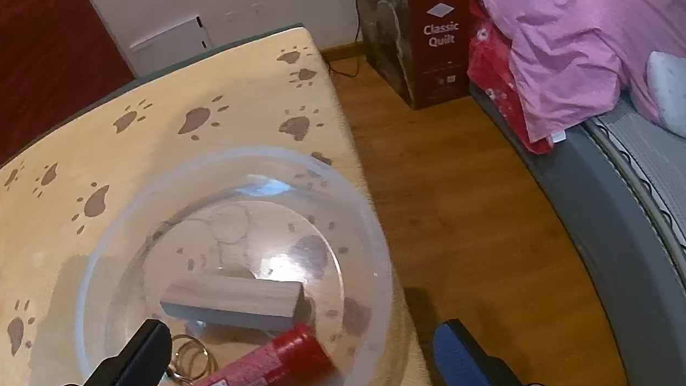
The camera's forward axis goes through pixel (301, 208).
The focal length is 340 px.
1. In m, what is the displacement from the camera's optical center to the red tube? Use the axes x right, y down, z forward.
(-0.006, 0.067, 0.160)
